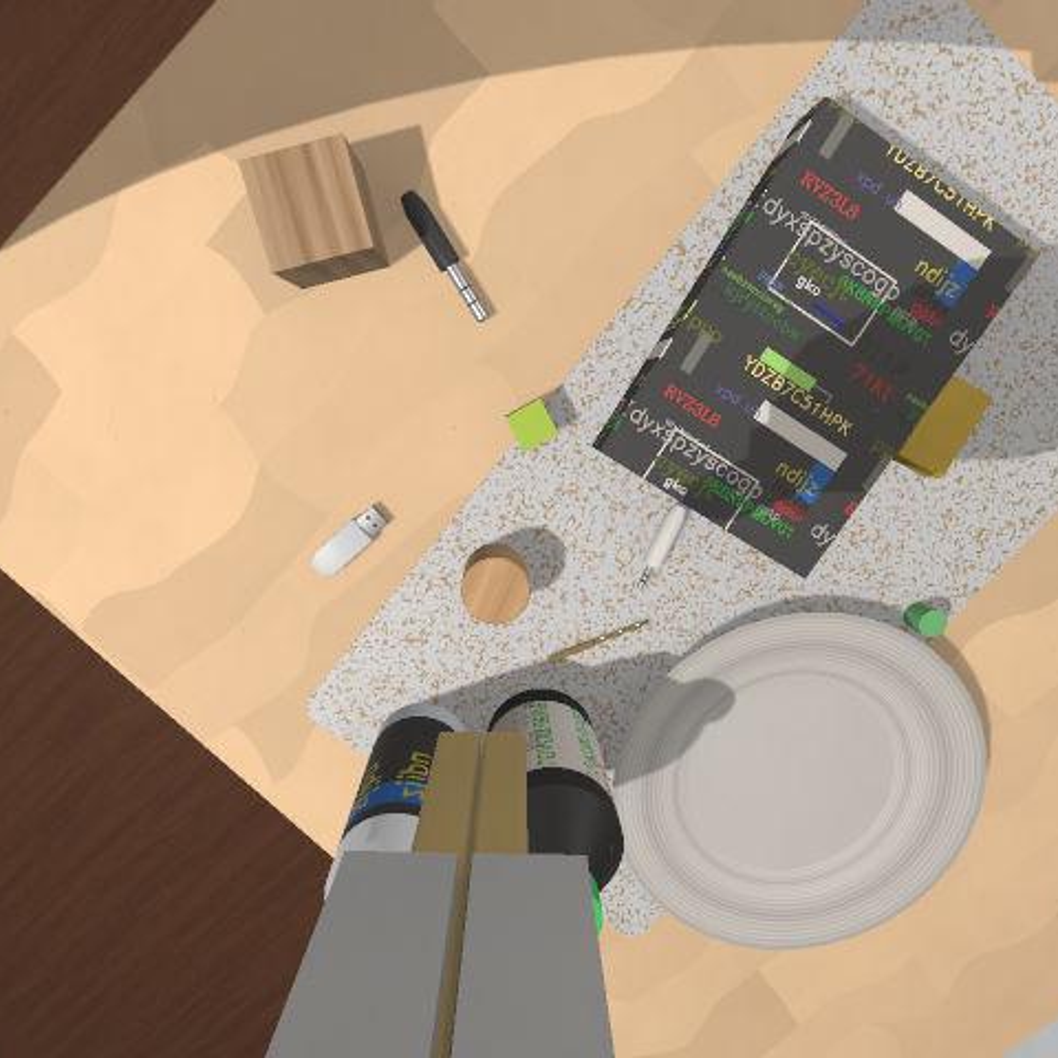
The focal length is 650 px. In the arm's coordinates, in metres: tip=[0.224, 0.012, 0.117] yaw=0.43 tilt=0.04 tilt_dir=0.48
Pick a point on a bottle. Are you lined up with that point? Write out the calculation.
Bottle: at (565, 783)
Where the gripper would land: (488, 595)
Error right in the image ≈ 0.033 m
Error up in the image ≈ -0.065 m
Image right, in the arm's axes = (cos(yaw), sin(yaw)) = (cos(0.43), sin(0.43)) = (0.909, 0.417)
Image up, in the arm's axes = (-sin(yaw), cos(yaw)) = (-0.417, 0.909)
Move = error right × image right + error up × image up = 0.033 × (0.909, 0.417) + (-0.065) × (-0.417, 0.909) = (0.057, -0.045) m
Target = tip + move = (0.224, 0.012) + (0.057, -0.045) = (0.281, -0.033) m
Distance to move = √(0.057² + (-0.045)²) = 0.073 m
Lined up (within 0.02 m)? 0.073 ≥ 0.02, so no
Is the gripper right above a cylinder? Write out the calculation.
Cylinder: at (494, 585)
Where the gripper would land: (488, 595)
Error right in the image ≈ 0.003 m
Error up in the image ≈ 0.005 m
Image right, in the arm's axes = (cos(yaw), sin(yaw)) = (cos(0.43), sin(0.43)) = (0.909, 0.417)
Image up, in the arm's axes = (-sin(yaw), cos(yaw)) = (-0.417, 0.909)
Move = error right × image right + error up × image up = 0.003 × (0.909, 0.417) + 0.005 × (-0.417, 0.909) = (0.001, 0.006) m
Target = tip + move = (0.224, 0.012) + (0.001, 0.006) = (0.225, 0.018) m
Distance to move = √(0.001² + 0.006²) = 0.006 m
Lined up (within 0.02 m)? 0.006 < 0.02, so yes
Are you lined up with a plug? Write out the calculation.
Plug: at (349, 541)
Where the gripper would land: (488, 595)
Error right in the image ≈ -0.073 m
Error up in the image ≈ 0.021 m
Image right, in the arm's axes = (cos(yaw), sin(yaw)) = (cos(0.43), sin(0.43)) = (0.909, 0.417)
Image up, in the arm's axes = (-sin(yaw), cos(yaw)) = (-0.417, 0.909)
Move = error right × image right + error up × image up = -0.073 × (0.909, 0.417) + 0.021 × (-0.417, 0.909) = (-0.075, -0.011) m
Target = tip + move = (0.224, 0.012) + (-0.075, -0.011) = (0.149, 0.001) m
Distance to move = √((-0.075)² + (-0.011)²) = 0.076 m
Lined up (within 0.02 m)? 0.076 ≥ 0.02, so no
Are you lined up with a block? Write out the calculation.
Block: at (532, 424)
Where the gripper would land: (488, 595)
Error right in the image ≈ 0.020 m
Error up in the image ≈ 0.083 m
Image right, in the arm's axes = (cos(yaw), sin(yaw)) = (cos(0.43), sin(0.43)) = (0.909, 0.417)
Image up, in the arm's axes = (-sin(yaw), cos(yaw)) = (-0.417, 0.909)
Move = error right × image right + error up × image up = 0.020 × (0.909, 0.417) + 0.083 × (-0.417, 0.909) = (-0.016, 0.084) m
Target = tip + move = (0.224, 0.012) + (-0.016, 0.084) = (0.208, 0.096) m
Distance to move = √((-0.016)² + 0.084²) = 0.086 m
Lined up (within 0.02 m)? 0.086 ≥ 0.02, so no
